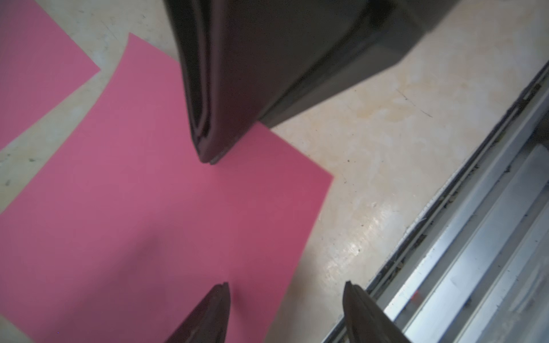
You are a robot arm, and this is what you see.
how much to move the arm left or right and up or down so it lines up with the pink paper seen at (x=132, y=225) Answer: left 0.097 meters, up 0.005 meters
From the fingertips, how far forward (along the gripper axis) is the pink paper seen at (x=132, y=225)? Answer: approx. 0.038 meters
